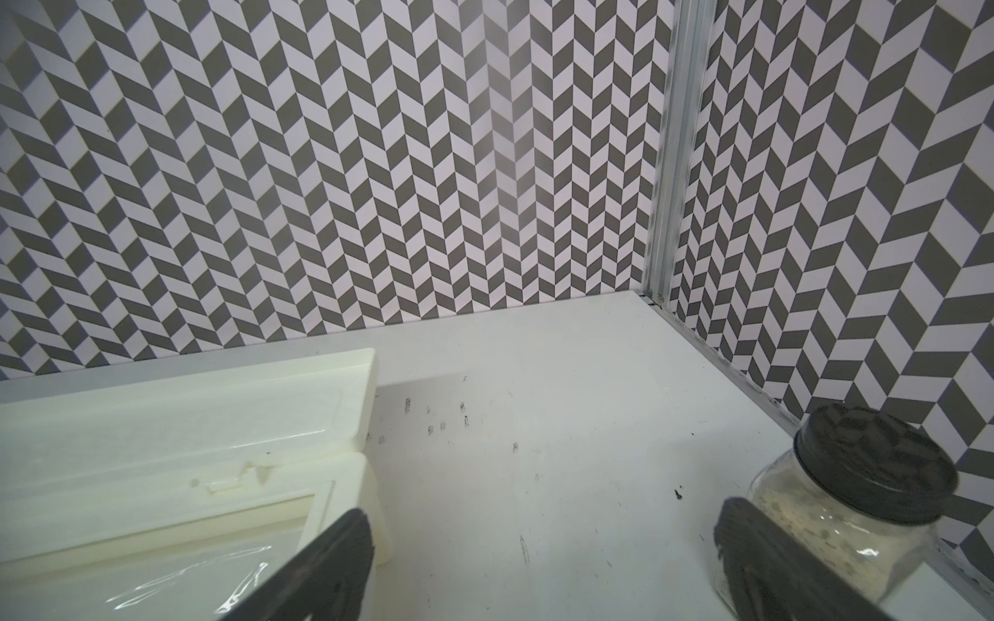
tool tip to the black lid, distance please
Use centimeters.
13.9 centimetres.
